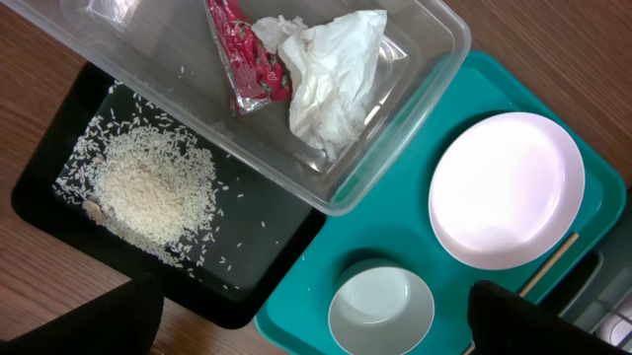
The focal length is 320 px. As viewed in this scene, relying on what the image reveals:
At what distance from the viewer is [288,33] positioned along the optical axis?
0.291 meters

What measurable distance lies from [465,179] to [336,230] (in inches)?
6.46

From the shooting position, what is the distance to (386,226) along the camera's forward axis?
0.386 metres

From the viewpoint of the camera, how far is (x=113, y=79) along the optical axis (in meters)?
0.327

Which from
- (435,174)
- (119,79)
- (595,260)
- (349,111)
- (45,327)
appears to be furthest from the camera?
(595,260)

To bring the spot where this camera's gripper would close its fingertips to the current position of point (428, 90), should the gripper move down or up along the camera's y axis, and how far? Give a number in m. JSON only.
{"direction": "up", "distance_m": 0.107}

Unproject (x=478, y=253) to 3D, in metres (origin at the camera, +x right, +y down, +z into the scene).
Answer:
(0.200, 0.093, 0.396)

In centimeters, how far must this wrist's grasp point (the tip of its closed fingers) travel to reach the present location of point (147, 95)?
21.7

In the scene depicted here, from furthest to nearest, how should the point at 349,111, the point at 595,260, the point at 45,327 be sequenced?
the point at 595,260, the point at 349,111, the point at 45,327

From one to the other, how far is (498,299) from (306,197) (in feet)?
0.635

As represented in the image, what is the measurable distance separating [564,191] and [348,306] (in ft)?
0.978

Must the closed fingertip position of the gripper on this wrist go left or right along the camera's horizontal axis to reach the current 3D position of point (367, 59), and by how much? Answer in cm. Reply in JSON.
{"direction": "right", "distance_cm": 4.9}

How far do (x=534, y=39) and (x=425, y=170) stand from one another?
0.186 m

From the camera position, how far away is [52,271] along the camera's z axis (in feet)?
1.225

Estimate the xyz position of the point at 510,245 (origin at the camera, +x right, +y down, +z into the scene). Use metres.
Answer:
(0.242, 0.083, 0.399)

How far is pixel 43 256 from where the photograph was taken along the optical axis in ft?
1.209

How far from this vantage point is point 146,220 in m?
0.363

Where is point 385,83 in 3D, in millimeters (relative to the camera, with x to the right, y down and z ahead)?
(73, -102, 341)

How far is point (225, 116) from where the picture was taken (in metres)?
0.342

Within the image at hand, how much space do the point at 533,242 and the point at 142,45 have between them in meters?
0.500

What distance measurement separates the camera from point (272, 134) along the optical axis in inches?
13.73

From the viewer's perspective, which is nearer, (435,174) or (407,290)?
(435,174)

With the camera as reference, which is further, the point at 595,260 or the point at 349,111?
the point at 595,260

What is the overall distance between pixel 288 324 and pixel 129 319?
363 millimetres

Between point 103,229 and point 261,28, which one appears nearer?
point 261,28

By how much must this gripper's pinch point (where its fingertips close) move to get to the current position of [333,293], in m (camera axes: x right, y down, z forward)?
(0.021, 0.109, 0.302)

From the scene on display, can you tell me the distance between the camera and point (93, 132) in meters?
0.338
